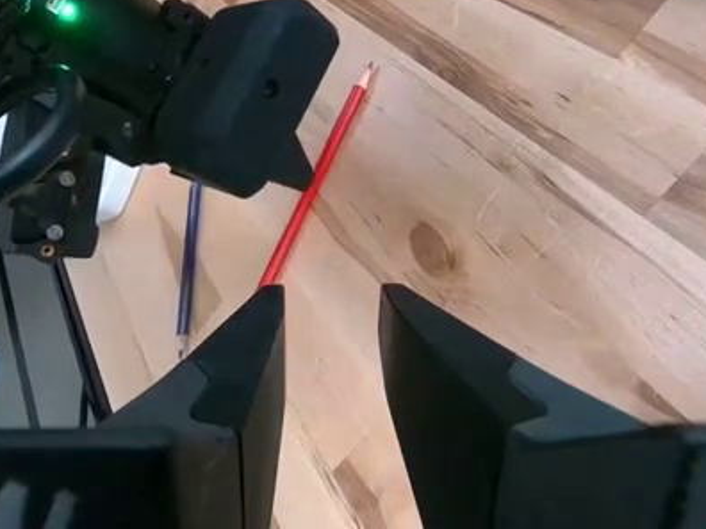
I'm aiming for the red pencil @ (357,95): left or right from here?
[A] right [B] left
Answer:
[A]
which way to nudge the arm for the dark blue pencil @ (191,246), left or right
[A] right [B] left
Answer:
[B]
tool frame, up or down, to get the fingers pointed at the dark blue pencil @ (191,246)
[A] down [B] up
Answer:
[A]
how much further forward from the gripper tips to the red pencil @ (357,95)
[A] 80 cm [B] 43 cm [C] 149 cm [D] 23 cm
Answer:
[D]
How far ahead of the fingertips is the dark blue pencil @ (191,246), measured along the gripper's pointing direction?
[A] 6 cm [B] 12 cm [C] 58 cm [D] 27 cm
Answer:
[D]
